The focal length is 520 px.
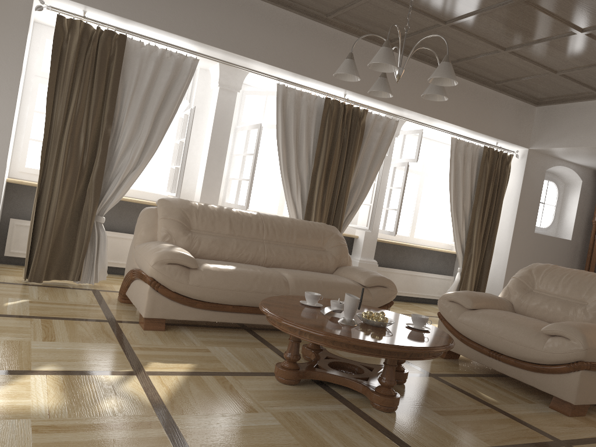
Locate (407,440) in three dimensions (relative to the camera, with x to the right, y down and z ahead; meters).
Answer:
(0.51, 1.01, 2.40)

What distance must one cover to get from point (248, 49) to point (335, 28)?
0.99 m

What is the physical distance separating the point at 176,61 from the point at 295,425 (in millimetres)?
3519

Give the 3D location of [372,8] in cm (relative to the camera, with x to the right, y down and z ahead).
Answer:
(67, -196, 469)

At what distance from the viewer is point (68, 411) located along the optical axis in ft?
6.85

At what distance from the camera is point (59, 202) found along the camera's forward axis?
169 inches

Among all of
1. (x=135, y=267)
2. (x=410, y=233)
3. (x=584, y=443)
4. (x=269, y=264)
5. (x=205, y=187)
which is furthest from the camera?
(x=410, y=233)

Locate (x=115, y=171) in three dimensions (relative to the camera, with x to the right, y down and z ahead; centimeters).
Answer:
(-163, -46, 462)

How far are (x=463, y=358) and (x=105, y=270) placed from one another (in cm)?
319

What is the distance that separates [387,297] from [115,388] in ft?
8.25

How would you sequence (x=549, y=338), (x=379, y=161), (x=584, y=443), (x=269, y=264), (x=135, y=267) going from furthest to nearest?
(x=379, y=161) → (x=269, y=264) → (x=135, y=267) → (x=549, y=338) → (x=584, y=443)

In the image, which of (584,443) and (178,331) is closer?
(584,443)

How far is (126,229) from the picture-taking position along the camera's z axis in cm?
535

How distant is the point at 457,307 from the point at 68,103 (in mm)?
3594

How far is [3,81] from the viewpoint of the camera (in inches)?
155

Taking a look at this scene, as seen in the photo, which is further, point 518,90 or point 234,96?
point 518,90

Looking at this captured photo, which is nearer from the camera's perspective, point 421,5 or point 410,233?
point 421,5

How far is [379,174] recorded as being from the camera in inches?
241

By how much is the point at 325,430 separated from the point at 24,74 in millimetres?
4361

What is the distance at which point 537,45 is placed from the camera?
487 cm

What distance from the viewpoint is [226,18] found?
4705mm

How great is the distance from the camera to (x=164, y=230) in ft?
13.1

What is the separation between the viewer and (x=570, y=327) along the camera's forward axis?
329cm
